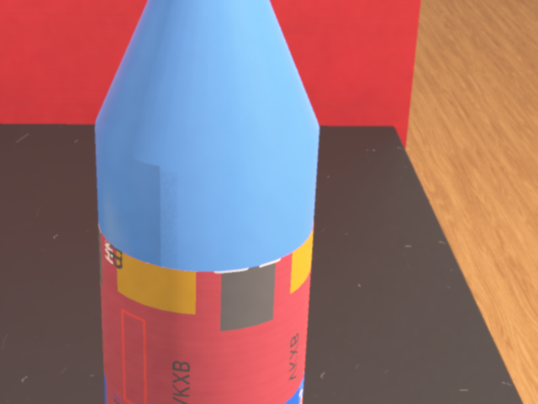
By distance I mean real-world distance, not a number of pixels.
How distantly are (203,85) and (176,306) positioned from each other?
0.075m

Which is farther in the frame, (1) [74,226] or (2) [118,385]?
(1) [74,226]

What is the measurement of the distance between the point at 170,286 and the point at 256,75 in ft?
0.246

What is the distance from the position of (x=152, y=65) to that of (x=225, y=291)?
7.7cm

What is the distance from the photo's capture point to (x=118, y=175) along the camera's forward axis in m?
0.345

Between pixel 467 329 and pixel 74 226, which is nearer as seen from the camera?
pixel 467 329

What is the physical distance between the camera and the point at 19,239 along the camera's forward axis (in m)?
0.672

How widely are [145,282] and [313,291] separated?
0.283 metres

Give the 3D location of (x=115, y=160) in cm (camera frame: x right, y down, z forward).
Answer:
(-4.9, -1.3, 34.4)

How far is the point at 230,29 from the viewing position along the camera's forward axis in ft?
1.084

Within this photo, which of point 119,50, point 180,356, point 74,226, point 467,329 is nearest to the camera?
point 180,356

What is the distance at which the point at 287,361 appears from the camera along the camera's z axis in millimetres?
381

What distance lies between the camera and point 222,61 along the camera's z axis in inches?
13.00

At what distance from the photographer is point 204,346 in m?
0.360

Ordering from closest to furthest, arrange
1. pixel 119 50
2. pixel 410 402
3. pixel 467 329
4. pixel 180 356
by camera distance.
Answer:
pixel 180 356, pixel 410 402, pixel 467 329, pixel 119 50

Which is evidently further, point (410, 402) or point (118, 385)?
point (410, 402)

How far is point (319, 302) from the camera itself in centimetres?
61.8

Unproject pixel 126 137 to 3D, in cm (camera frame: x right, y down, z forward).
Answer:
(-4.5, -2.0, 33.9)

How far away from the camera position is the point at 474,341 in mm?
588

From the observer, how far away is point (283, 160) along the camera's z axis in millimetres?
341

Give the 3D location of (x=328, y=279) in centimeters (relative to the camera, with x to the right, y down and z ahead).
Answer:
(3.5, 4.7, 64.1)

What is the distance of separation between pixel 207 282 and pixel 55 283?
0.974 ft
